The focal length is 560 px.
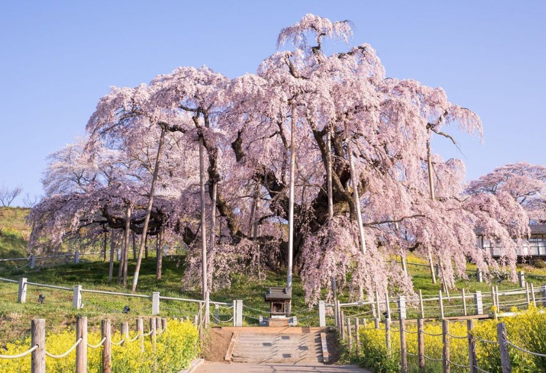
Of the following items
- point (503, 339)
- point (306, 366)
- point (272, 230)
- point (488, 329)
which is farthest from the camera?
point (272, 230)

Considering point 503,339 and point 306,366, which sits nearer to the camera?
point 503,339

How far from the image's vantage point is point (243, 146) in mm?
29729

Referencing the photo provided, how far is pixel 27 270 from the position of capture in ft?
124

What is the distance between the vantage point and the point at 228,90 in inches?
1040

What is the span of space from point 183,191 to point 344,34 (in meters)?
12.7

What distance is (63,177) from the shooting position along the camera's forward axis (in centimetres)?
4312

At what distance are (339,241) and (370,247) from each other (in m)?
1.83

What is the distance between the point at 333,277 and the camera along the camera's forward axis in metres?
24.7

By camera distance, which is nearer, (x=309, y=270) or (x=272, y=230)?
(x=309, y=270)

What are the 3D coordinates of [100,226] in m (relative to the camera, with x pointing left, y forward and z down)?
(11.94, 39.00, 2.76)

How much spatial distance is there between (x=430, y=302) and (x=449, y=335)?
60.8 feet

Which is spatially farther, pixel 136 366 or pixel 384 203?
pixel 384 203

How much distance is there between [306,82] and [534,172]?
127ft

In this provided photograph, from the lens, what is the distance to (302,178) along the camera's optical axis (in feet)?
101

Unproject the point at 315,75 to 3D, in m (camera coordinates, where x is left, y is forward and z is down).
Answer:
(-1.99, 26.57, -5.21)

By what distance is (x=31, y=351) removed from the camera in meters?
6.23

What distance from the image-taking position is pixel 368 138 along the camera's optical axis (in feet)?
89.0

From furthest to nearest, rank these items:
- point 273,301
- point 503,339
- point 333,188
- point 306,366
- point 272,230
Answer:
point 272,230 → point 333,188 → point 273,301 → point 306,366 → point 503,339

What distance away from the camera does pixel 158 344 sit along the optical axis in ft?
38.2

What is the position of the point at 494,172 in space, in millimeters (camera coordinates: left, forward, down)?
(-21691, 55273, -1390)

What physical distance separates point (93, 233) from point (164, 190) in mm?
5557

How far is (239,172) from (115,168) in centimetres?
1146
